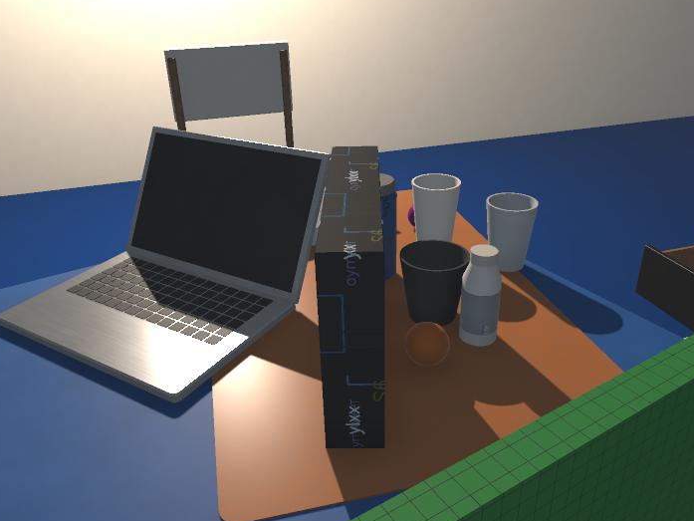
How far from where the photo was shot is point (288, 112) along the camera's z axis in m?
2.196

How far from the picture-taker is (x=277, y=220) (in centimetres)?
79.2

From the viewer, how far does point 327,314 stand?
0.493 metres

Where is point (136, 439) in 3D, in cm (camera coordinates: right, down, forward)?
(-20.0, 17.1, 58.0)

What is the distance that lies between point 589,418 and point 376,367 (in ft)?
0.906

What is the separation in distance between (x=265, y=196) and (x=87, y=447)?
374mm

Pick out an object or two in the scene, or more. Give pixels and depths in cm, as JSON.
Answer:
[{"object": "box", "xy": [351, 300], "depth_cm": 48.6}, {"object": "bottle", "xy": [480, 297], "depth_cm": 66.6}, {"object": "cup", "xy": [510, 227], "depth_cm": 81.1}, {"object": "laptop", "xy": [189, 264], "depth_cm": 85.8}]

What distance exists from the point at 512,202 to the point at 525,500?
0.674 meters

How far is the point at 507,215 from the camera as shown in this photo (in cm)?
80.3

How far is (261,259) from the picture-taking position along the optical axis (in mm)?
800

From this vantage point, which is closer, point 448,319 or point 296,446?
point 296,446

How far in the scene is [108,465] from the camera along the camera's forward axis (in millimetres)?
552

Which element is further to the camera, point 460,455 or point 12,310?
point 12,310

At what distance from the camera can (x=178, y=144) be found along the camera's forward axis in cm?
88.4

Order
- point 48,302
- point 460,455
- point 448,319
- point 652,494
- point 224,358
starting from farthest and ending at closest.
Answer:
1. point 48,302
2. point 448,319
3. point 224,358
4. point 460,455
5. point 652,494

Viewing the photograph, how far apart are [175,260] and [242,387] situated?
0.297 m

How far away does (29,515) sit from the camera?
1.660 feet

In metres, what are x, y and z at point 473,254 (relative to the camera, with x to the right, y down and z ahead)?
(0.138, -0.007, 0.657)
